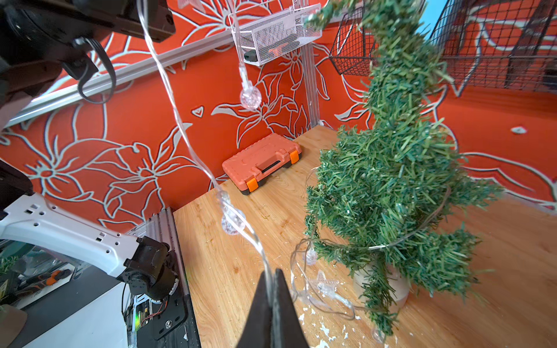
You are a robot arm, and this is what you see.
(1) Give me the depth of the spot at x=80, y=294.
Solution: 54.0 cm
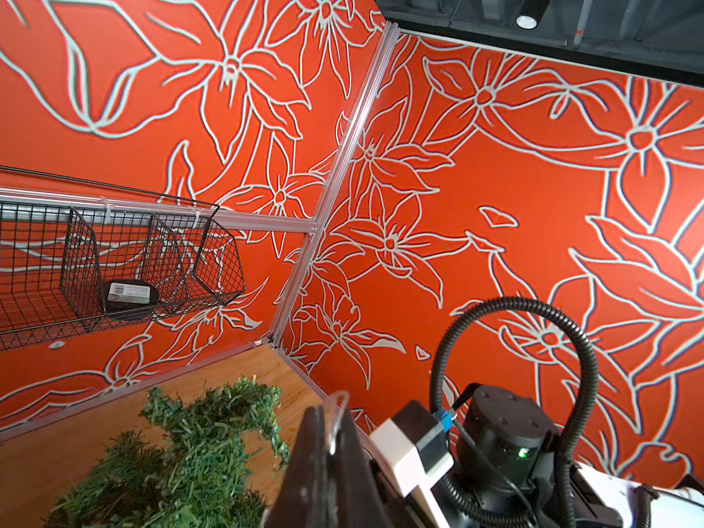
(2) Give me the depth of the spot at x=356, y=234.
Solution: 86.8 cm
